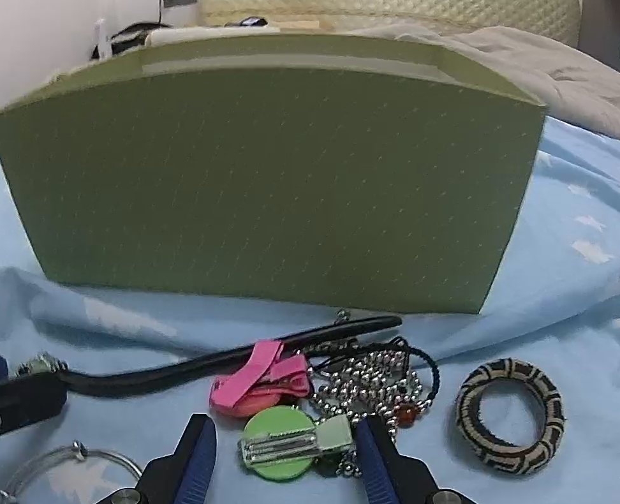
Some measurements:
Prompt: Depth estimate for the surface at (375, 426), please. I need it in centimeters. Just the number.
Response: 10.6

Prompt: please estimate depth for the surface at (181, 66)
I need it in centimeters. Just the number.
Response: 28.5

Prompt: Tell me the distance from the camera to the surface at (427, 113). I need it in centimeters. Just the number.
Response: 13.0

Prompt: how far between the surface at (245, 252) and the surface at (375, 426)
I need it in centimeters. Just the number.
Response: 9.6

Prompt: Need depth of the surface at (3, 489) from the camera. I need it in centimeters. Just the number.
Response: 9.5

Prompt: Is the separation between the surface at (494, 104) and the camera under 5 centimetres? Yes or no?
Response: No.

